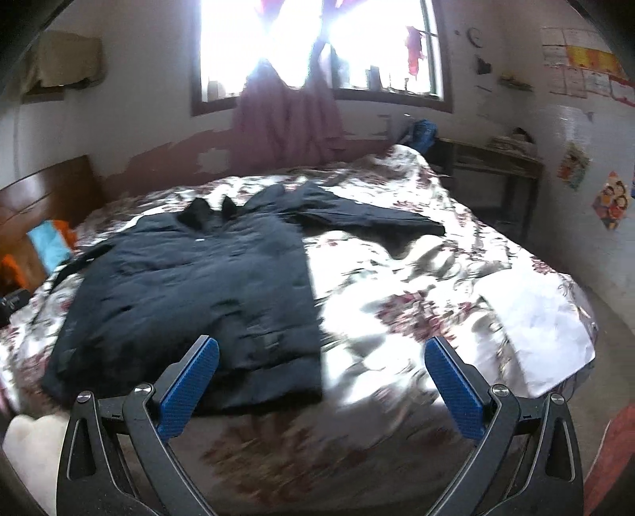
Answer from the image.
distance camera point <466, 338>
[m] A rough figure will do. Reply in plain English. In this image, the depth of point <466, 338> is roughly 0.31 meters.
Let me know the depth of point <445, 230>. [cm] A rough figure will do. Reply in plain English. The depth of point <445, 230> is 66 centimeters.
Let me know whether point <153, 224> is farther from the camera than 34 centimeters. yes
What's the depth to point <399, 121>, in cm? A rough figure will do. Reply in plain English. The range from the camera to point <399, 121> is 131 centimeters.
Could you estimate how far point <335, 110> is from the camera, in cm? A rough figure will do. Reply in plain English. Point <335, 110> appears at a camera distance of 120 centimeters.
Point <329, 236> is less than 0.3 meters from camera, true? no
